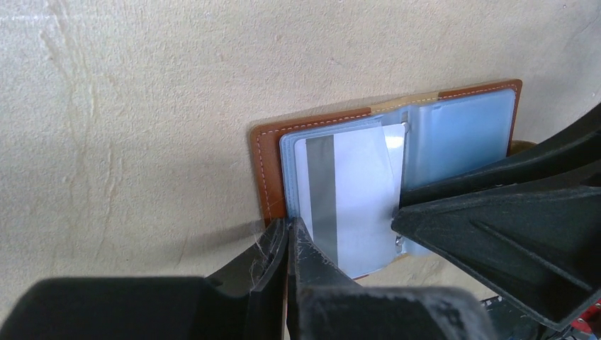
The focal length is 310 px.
Tell me how far it is between the surface at (188, 116) and the surface at (376, 151). Measure in centimetres. Roughly is fine. Answer in a sentence.

That's roughly 9 cm.

Can you tell how far the surface at (37, 76) is from the camera in centimetres? Roughly is fine. Answer in a sentence.

The depth is 10 cm.

Depth-wise, the surface at (69, 146) or the surface at (376, 151): which comes first? Answer in a sentence.

The surface at (69, 146) is the nearer one.

Please tell me the depth of the surface at (517, 173) as seen from the camera. Measure in centimetres. Roughly is fine. Answer in a sentence.

I'd say 15 cm.

Is it the surface at (409, 53) or the surface at (188, 116) that's closer to the camera? Answer in a sentence.

The surface at (188, 116) is in front.

What is the distance between the camera and the surface at (417, 124) in centimetres? Roughly is fine. Tell me briefly.

About 15 cm from the camera.

how far apart the surface at (37, 76) and the surface at (409, 53)
Measure in centimetres. Roughly is fine. Tell me briefly.

~15 cm

